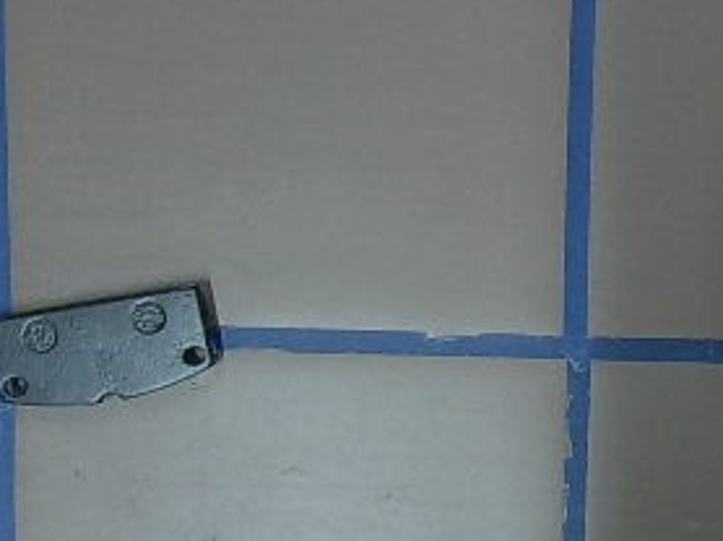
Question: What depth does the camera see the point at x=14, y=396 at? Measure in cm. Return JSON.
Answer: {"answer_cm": 52.3}

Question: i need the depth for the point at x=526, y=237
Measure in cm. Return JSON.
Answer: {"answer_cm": 49.9}

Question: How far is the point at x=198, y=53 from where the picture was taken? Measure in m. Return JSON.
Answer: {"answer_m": 0.520}

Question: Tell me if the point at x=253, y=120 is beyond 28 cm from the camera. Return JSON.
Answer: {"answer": true}

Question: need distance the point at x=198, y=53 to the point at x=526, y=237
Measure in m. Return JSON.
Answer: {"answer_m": 0.152}

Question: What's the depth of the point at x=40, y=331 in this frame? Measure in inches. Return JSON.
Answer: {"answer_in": 20.5}

